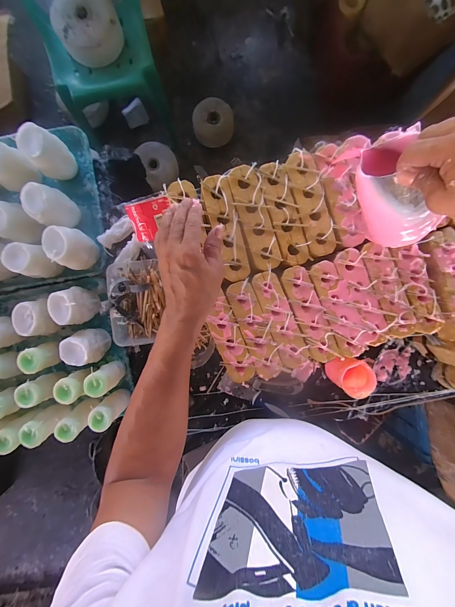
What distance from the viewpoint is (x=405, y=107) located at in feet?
4.54

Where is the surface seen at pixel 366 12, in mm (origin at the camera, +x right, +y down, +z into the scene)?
(548, -1145, 1018)

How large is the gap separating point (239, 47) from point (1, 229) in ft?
4.81

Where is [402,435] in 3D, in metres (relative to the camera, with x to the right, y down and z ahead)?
(0.731, 0.549, 1.080)

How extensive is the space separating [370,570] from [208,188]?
1.456ft

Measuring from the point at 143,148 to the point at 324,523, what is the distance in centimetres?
149.1

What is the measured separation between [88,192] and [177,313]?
48.2 cm

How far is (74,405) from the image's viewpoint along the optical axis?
64.9cm

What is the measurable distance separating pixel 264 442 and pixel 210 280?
22.7cm

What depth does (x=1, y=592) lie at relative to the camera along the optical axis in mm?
1435

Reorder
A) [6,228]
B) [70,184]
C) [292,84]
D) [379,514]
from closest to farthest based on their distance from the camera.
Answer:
[379,514] → [6,228] → [70,184] → [292,84]

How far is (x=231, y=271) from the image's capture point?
413 millimetres

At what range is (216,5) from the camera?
122.1cm

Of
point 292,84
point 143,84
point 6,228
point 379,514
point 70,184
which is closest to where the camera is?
point 379,514

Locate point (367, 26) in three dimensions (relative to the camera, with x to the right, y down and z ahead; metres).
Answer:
(0.563, -1.110, 1.040)

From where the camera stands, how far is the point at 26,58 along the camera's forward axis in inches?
47.47

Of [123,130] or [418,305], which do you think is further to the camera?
[123,130]

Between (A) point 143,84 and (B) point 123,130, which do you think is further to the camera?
(B) point 123,130

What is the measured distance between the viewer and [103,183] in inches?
24.83

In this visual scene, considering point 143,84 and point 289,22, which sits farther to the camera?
point 289,22

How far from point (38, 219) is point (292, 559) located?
0.66 metres

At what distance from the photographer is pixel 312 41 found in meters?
1.20

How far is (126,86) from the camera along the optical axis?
0.93m
